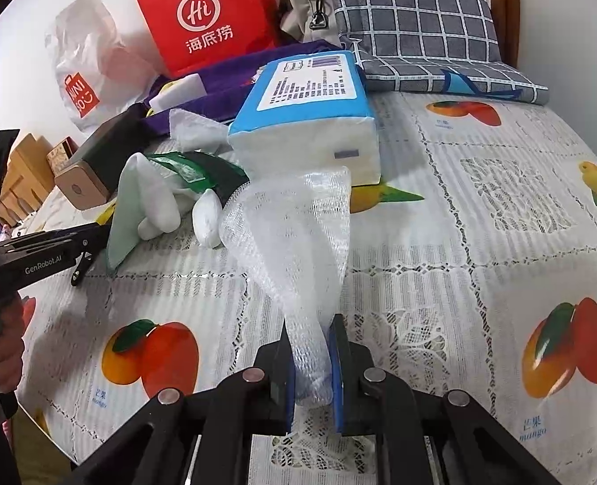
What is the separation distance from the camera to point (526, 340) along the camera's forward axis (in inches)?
3.61

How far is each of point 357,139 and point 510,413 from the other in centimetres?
16.5

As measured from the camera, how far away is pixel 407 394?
62 mm

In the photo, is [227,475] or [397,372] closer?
[227,475]

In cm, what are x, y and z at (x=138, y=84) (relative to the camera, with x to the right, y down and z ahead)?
(-32.7, -32.2, 41.6)

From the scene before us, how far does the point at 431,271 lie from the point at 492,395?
71 mm

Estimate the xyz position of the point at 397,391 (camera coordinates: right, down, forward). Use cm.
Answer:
(2.7, 4.1, 6.4)

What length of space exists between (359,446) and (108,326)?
0.176m

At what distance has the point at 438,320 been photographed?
4.43 inches

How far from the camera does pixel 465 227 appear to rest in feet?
0.460

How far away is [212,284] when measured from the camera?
0.513 feet

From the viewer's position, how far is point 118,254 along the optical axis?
0.612 feet

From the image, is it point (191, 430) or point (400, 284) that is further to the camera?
point (400, 284)

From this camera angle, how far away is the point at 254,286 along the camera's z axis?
149 mm

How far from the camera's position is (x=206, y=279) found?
0.159 meters

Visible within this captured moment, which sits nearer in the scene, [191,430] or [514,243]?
[191,430]

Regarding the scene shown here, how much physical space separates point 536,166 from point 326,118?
184 millimetres
